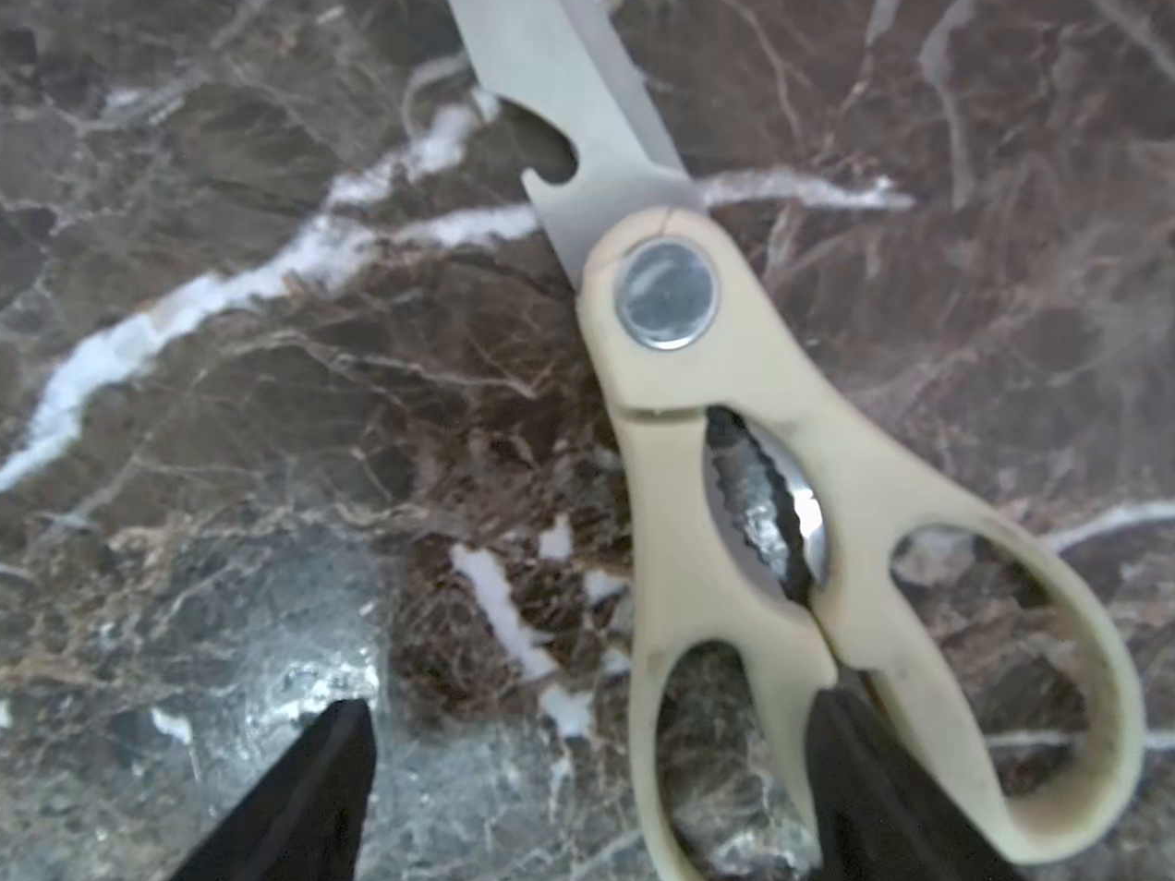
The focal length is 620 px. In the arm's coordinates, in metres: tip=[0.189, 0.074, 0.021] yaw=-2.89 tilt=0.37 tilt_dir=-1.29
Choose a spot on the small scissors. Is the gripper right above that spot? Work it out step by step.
Small scissors: at (692, 343)
Spot straight below the gripper: (582, 684)
Error right in the picture: about 0.016 m
Error up in the picture: about 0.057 m
Picture right, in the arm's axes = (cos(yaw), sin(yaw)) = (cos(-2.89), sin(-2.89)) = (-0.969, -0.249)
Picture up, in the arm's axes = (-sin(yaw), cos(yaw)) = (0.249, -0.969)
Move = error right * picture right + error up * picture up = 0.016 * (-0.969, -0.249) + 0.057 * (0.249, -0.969) = (-0.001, -0.059) m
Goal = tip + move = (0.189, 0.074) + (-0.001, -0.059) = (0.188, 0.015) m
Length of the move = sqrt((-0.001)^2 + (-0.059)^2) = 0.059 m
Lined up (within 0.02 m)? 0.059 >= 0.02, so no
